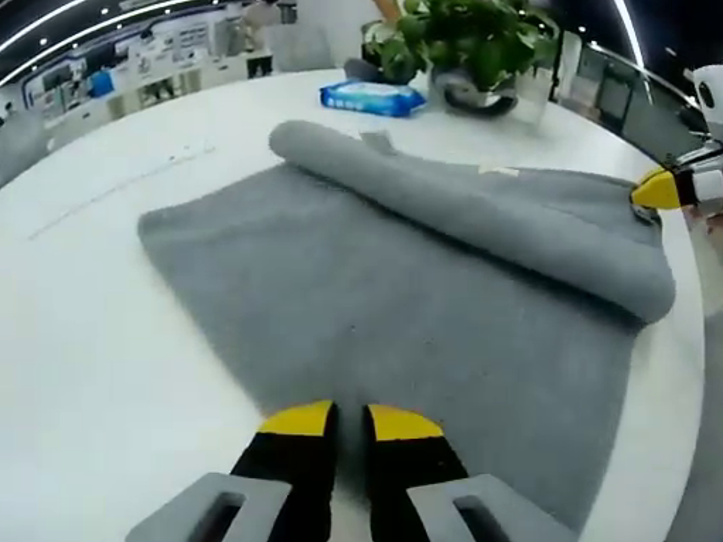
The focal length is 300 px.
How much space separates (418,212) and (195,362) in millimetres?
165

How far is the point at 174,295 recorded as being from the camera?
6.20 inches

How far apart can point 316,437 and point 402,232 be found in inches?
6.00

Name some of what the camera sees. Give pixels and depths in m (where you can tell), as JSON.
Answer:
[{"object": "potted plant", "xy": [474, 30]}, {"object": "white table", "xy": [50, 320]}, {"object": "grey towel", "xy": [348, 292], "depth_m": 0.163}, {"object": "long roll", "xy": [474, 212], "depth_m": 0.184}]

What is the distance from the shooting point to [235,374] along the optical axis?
126 mm

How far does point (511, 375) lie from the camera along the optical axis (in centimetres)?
13.2

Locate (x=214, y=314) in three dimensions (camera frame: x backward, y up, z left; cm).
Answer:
(-14.7, -2.3, 7.9)

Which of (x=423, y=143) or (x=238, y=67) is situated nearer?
(x=423, y=143)

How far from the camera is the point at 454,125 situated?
1.466ft

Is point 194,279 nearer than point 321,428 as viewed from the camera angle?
No

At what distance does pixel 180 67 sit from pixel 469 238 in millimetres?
3161

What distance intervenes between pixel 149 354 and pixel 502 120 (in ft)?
2.284

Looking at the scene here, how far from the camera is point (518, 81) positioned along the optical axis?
0.462 meters

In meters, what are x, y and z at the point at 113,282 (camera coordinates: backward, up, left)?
(-0.160, -0.006, 0.175)

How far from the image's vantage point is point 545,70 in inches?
16.63

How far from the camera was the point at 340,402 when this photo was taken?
0.119 m

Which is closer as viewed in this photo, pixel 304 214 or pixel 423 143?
pixel 304 214

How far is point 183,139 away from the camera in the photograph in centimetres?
36.3
